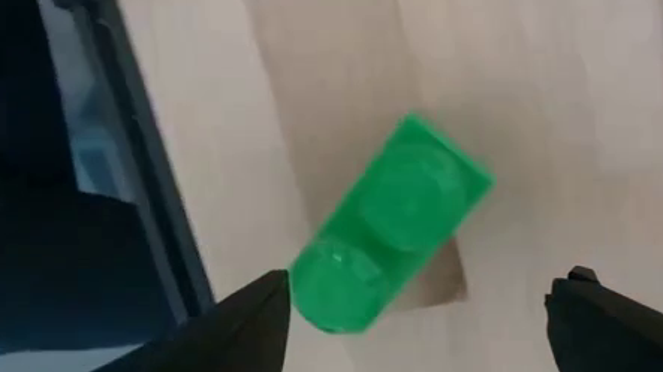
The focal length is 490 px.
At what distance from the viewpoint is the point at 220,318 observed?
79 mm

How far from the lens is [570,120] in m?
0.137

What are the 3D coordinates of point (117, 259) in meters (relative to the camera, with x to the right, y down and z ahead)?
(-0.083, 0.029, 0.194)

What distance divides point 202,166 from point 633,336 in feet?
0.466

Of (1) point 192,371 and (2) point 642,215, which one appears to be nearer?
(1) point 192,371

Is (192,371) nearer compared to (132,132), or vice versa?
(192,371)

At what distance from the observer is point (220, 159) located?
17.2 centimetres

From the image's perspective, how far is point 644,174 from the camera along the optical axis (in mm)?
133

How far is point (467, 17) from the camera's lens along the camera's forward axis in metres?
0.140

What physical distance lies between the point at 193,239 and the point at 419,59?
4.05 inches

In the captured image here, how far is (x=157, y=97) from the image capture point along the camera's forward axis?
0.175 metres

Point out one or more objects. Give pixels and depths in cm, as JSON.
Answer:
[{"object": "dark frame rail", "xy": [142, 159], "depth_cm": 18.1}]

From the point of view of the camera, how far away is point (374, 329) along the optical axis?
16.7 cm

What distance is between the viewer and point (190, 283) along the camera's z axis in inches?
7.32

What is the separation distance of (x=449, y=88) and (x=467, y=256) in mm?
53

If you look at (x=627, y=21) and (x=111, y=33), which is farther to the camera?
(x=111, y=33)

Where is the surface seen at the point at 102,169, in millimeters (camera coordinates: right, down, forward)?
(-85, -6, 187)

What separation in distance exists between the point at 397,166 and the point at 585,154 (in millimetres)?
61
